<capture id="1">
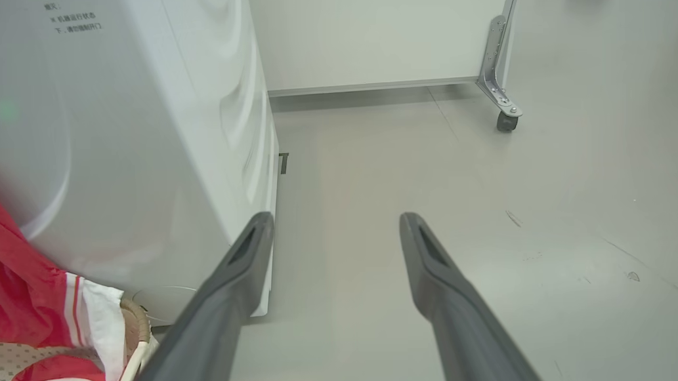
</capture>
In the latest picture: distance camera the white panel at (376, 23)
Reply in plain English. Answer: The distance between the lens and the white panel at (376, 23) is 33.4 in.
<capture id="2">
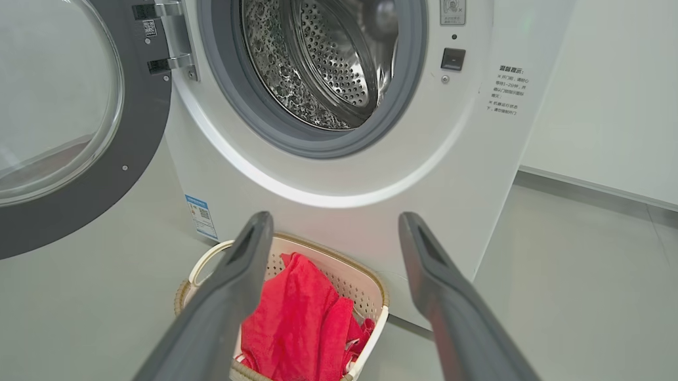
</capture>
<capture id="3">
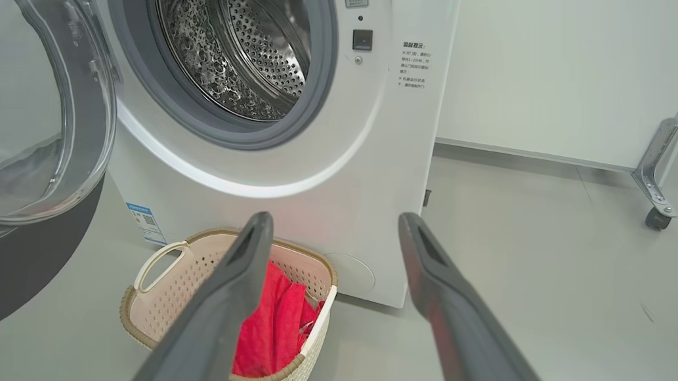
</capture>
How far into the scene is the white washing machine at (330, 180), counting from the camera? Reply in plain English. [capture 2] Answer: The distance from the camera to the white washing machine at (330, 180) is 20.5 in.
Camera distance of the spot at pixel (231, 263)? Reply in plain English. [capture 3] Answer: The spot at pixel (231, 263) has a depth from the camera of 3.4 in.
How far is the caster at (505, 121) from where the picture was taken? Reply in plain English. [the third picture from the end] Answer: Measured from the camera, the caster at (505, 121) is 33.7 in away.
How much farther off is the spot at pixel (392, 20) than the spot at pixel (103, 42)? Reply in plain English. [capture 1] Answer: The additional distance from the camera to the spot at pixel (392, 20), beyond the spot at pixel (103, 42), is 25.1 in.
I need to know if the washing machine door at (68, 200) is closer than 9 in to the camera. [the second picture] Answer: No.
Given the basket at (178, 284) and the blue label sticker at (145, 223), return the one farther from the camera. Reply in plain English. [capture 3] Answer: Measured from the camera, the farther of the basket at (178, 284) and the blue label sticker at (145, 223) is the blue label sticker.
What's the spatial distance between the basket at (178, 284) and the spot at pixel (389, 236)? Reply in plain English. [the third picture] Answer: The distance of the basket at (178, 284) from the spot at pixel (389, 236) is about 14.8 in.
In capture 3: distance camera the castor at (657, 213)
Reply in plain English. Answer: Judging by eye, the castor at (657, 213) is 32.5 in from the camera.
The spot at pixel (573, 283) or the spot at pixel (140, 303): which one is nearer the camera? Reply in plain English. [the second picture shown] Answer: In the comparison between the spot at pixel (573, 283) and the spot at pixel (140, 303), the closer to the camera is the spot at pixel (140, 303).
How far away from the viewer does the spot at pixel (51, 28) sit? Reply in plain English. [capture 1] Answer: The camera sees the spot at pixel (51, 28) at a depth of 7.8 in.
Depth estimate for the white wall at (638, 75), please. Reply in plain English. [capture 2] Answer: The camera is separated from the white wall at (638, 75) by 31.5 in.
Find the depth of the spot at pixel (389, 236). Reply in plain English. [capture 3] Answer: The camera is separated from the spot at pixel (389, 236) by 19.8 in.
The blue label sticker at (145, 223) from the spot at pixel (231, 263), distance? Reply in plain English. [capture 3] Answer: Measured point to point, the blue label sticker at (145, 223) and the spot at pixel (231, 263) are 28.0 in apart.
